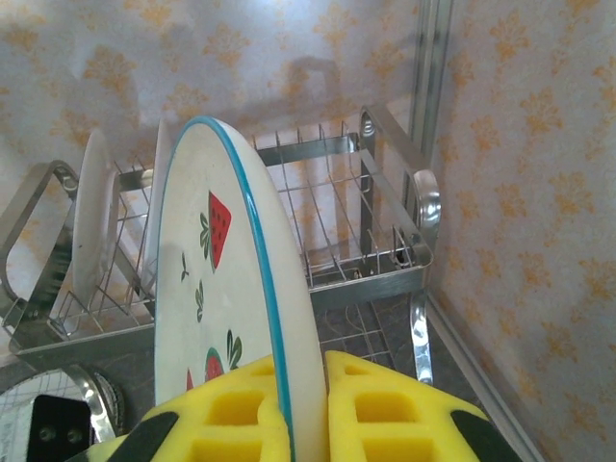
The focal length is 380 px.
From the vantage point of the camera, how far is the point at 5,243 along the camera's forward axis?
32.0 cm

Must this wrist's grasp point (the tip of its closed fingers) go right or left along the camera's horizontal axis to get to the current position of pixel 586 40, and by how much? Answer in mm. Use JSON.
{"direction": "right", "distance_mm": 246}

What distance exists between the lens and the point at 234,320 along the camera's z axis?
0.146 meters

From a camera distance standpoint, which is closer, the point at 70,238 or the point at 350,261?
the point at 70,238

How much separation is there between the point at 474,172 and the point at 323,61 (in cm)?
26.7

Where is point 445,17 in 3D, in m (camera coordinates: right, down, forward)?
(0.176, -0.277, 0.493)

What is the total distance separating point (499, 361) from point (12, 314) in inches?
25.90

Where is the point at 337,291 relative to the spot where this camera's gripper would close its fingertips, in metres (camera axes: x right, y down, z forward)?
(0.021, 0.018, 0.220)

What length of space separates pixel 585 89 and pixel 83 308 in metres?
0.500

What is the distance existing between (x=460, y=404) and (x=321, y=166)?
58.1 cm

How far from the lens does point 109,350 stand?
0.309 meters

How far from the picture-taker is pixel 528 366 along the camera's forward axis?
1.794 ft

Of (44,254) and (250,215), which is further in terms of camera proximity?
(44,254)

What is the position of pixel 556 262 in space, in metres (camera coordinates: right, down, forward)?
(0.290, 0.041, 0.442)

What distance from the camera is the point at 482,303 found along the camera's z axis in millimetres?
620

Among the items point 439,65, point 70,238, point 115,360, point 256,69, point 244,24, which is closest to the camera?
point 70,238

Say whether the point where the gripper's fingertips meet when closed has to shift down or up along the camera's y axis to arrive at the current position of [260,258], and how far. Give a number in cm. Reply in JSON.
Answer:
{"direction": "up", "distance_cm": 2.9}

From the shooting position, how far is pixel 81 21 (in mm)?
408

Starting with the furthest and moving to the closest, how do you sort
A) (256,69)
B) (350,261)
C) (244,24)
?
1. (350,261)
2. (256,69)
3. (244,24)

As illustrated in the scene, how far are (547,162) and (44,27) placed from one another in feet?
1.865

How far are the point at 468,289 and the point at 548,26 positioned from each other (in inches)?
16.51

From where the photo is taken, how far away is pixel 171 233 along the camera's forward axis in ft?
0.693

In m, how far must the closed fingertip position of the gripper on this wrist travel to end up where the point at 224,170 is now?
0.081

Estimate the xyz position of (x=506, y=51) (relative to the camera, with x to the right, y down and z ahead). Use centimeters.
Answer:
(22.1, -20.0, 42.3)

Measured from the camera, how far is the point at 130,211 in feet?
1.896

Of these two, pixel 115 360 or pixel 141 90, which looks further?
pixel 115 360

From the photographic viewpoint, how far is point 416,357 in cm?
44.9
